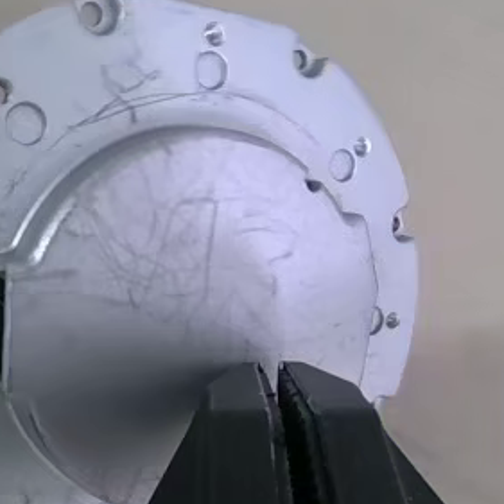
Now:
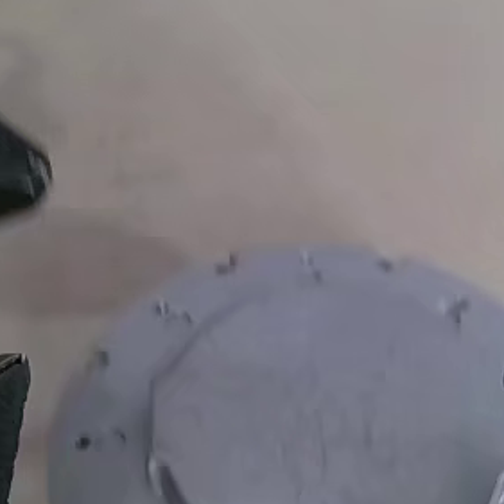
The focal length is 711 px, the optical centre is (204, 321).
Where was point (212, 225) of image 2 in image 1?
hidden
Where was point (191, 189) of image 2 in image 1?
hidden
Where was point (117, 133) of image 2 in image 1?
out of view
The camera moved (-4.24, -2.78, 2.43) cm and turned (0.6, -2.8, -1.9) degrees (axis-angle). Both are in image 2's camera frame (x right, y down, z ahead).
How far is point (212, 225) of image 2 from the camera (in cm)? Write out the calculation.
In image 1: hidden, so can't triangulate
Estimated depth ~ 20.0 cm
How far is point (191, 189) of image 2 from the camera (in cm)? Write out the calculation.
In image 1: hidden, so can't triangulate
Estimated depth ~ 21.0 cm
